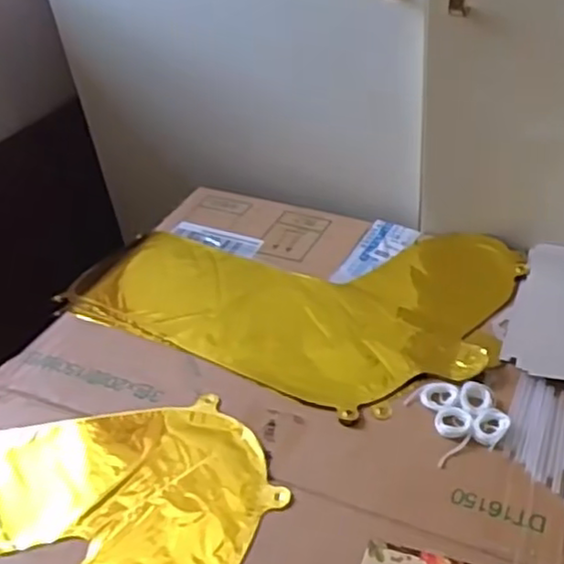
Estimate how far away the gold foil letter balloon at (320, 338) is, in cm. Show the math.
Edge pixels: (61, 294), (510, 300)
Real span: about 41.8 cm
Span in pixels = sqrt((510 - 61)^2 + (300 - 294)^2) = 449 px
Focal length: about 710 px
Depth = focal length * real span / span in pixels = 710 * 41.8 / 449 = 66.1 cm
